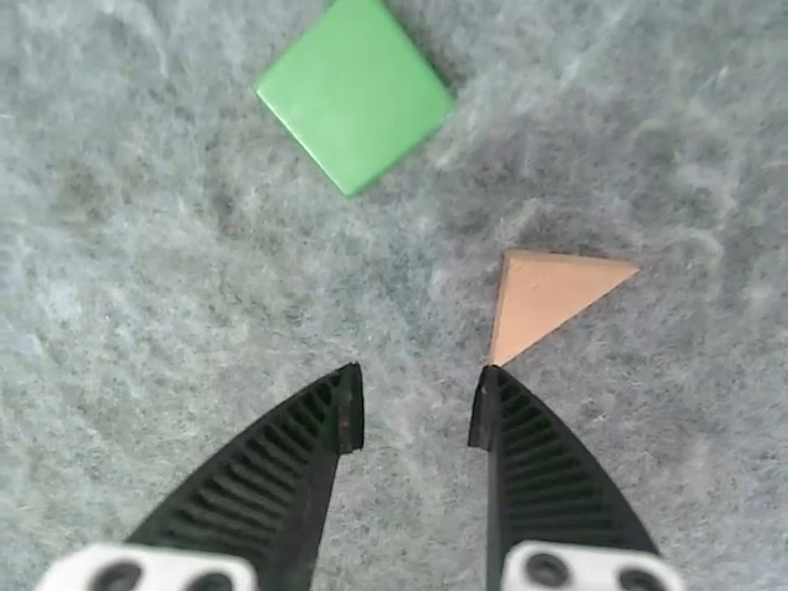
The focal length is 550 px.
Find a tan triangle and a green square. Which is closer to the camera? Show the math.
Tan triangle: at (546, 297), depth ≈ 15.1 cm
Green square: at (355, 91), depth ≈ 13.0 cm
Depths: 13.0 < 15.1
Answer: green square
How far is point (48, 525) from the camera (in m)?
0.19
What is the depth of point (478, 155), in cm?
14.5
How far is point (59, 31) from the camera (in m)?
0.13
